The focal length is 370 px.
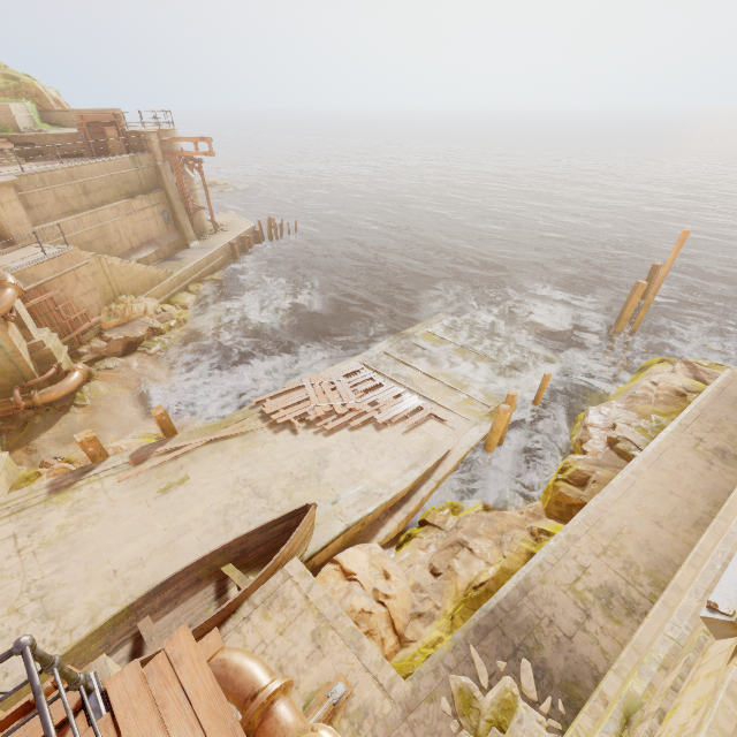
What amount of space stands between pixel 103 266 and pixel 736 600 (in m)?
22.2

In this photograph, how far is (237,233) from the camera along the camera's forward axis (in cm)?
2919

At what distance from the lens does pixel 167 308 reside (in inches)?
818

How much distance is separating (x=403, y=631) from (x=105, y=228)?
23841 millimetres

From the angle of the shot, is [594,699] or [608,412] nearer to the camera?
[594,699]

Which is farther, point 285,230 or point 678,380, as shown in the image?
point 285,230

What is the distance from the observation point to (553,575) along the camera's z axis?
22.0 feet

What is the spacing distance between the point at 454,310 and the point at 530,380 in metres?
8.71

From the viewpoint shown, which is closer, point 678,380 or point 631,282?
point 678,380

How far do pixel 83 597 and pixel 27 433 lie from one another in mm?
9039

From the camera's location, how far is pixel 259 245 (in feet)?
105

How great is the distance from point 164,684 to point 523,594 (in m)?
5.79

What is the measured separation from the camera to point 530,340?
19344 mm

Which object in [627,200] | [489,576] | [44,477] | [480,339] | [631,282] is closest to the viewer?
[489,576]

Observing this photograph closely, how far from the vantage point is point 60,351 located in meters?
14.6

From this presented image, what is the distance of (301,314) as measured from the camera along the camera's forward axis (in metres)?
22.4

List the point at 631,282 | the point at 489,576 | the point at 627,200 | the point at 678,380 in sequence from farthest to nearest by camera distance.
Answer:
1. the point at 627,200
2. the point at 631,282
3. the point at 678,380
4. the point at 489,576

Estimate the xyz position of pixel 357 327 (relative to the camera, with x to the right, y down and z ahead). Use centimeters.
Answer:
(-65, -242, 2183)

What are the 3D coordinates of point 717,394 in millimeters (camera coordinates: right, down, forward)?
(10225, 758, 10781)

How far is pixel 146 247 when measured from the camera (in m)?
23.2

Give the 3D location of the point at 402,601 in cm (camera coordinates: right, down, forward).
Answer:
(67, 460, 727)

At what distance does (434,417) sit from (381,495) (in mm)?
4497

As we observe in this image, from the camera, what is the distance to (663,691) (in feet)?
13.6
